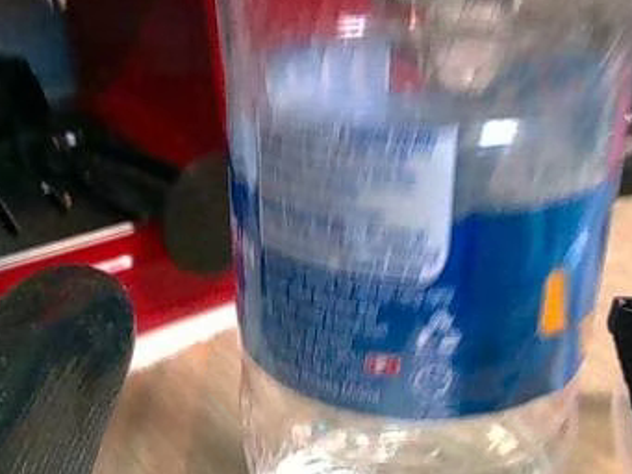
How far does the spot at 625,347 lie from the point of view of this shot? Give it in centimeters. ~10 centimeters
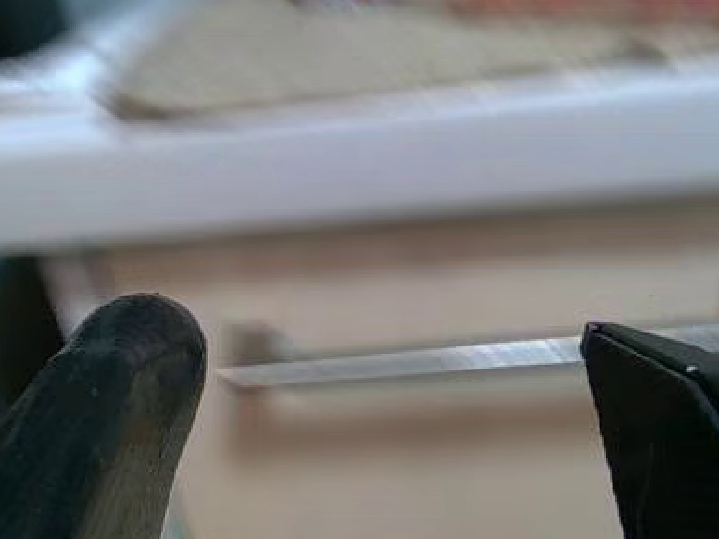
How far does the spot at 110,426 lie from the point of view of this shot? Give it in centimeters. ~7 centimeters
